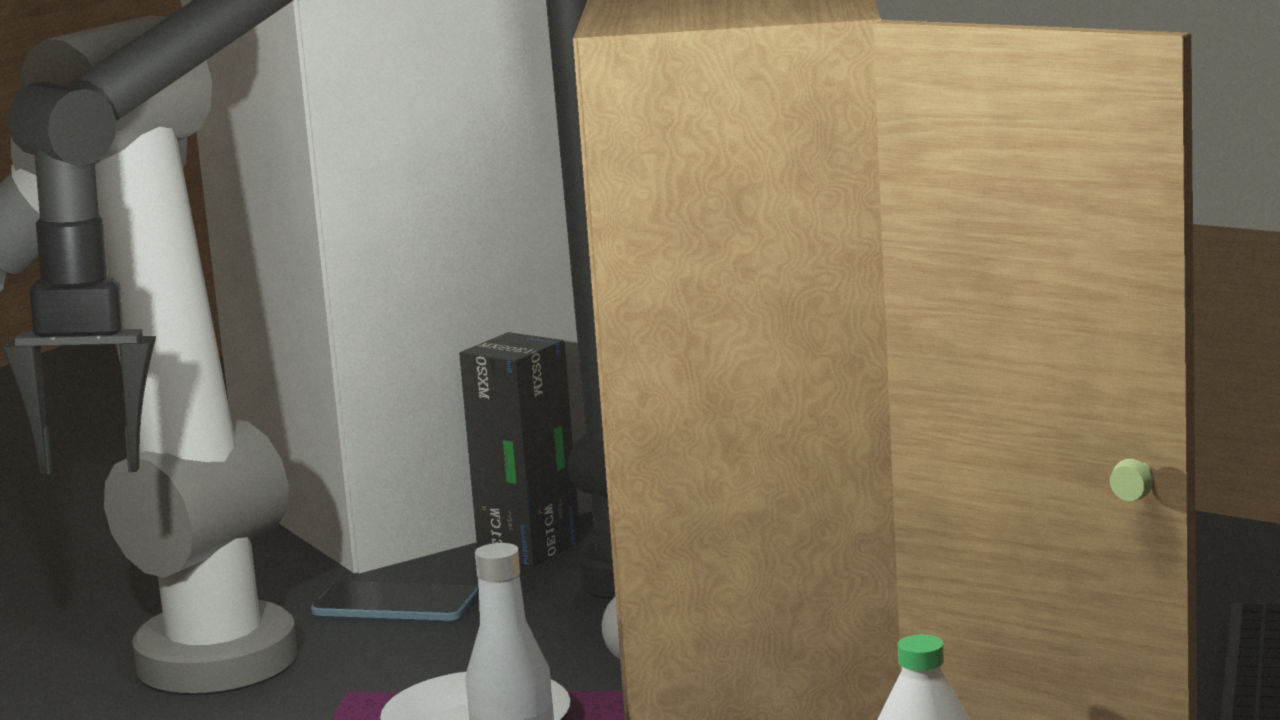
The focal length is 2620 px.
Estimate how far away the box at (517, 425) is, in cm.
244.1
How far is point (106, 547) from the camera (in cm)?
256.9
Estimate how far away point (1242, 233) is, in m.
6.516
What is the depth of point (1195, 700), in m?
1.758
